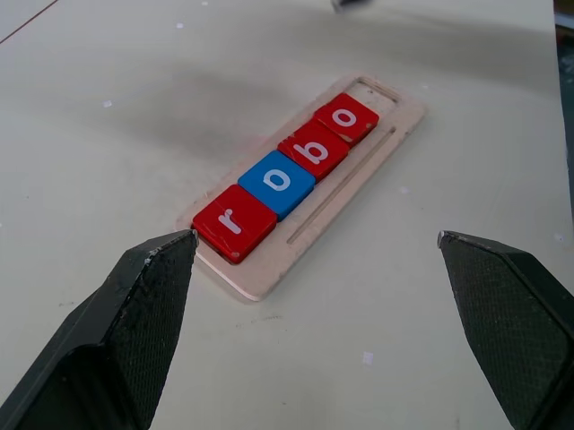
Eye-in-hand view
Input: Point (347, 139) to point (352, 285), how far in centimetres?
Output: about 8.5 cm
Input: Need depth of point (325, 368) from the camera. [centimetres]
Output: about 15.0 cm
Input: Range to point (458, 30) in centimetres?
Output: about 28.6 cm
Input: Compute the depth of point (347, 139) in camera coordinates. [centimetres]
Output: about 20.4 cm
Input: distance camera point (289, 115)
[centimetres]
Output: about 22.4 cm
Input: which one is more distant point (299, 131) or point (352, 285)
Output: point (299, 131)
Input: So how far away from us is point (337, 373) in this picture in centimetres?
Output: about 14.9 cm
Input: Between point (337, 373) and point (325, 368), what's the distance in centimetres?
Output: about 0.6 cm
